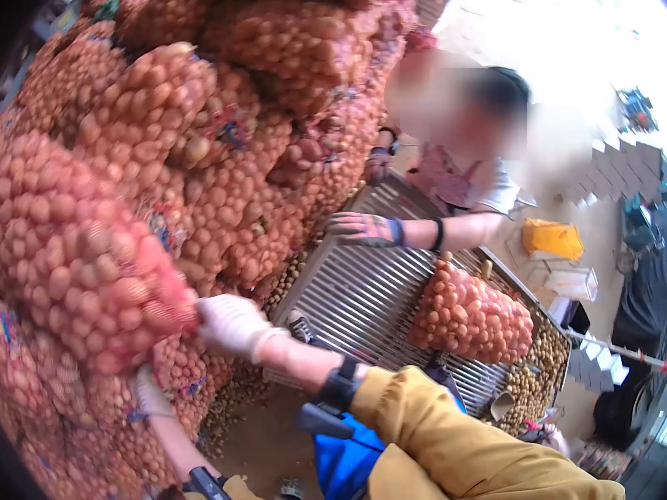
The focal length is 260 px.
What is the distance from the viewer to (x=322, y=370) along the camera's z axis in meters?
0.260

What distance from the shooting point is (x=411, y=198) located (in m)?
1.115

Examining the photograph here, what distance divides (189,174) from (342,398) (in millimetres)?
706

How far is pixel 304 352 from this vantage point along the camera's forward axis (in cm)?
27.8

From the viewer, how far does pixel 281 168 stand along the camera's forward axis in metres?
0.924

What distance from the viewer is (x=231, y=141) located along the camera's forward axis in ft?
2.028

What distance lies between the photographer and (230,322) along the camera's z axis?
283 mm

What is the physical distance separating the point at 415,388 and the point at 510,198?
0.638 metres

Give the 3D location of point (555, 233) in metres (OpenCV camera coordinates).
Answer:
(1.733, -0.128, 1.456)

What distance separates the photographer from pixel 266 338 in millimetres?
271

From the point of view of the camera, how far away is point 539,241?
1.719m

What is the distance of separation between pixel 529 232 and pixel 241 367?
8.874 feet

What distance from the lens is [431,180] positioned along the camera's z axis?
2.925ft

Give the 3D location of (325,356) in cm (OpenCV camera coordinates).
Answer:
(-1.0, 12.2, 27.7)

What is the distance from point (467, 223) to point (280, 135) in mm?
639

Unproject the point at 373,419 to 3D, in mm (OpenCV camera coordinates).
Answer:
(40, 186, 236)

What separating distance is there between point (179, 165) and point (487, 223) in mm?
840

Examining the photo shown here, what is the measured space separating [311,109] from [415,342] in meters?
1.020
